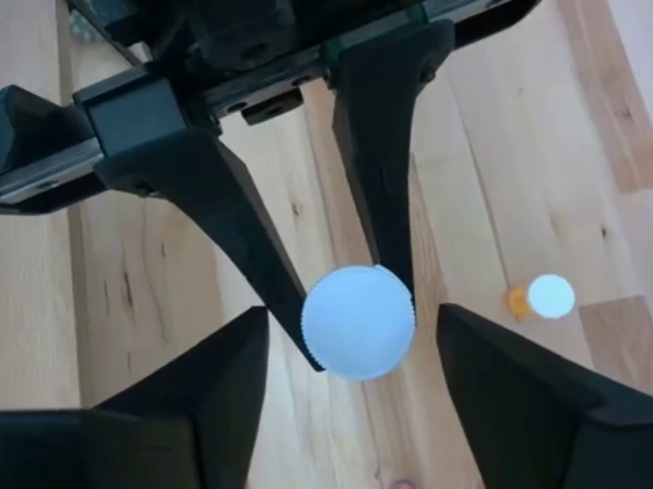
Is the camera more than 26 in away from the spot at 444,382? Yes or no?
no
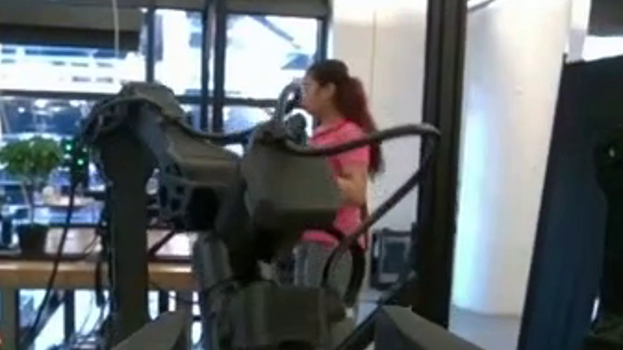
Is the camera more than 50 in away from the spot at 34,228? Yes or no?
yes
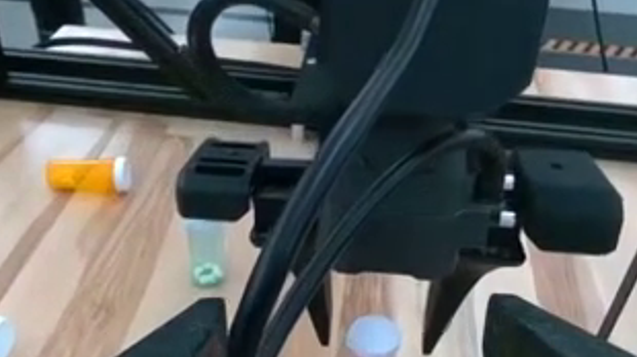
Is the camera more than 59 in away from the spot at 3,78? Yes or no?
no
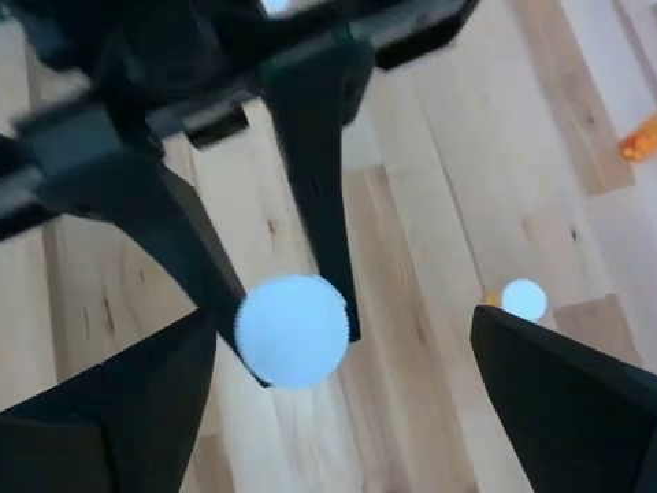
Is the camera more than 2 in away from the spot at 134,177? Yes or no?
yes
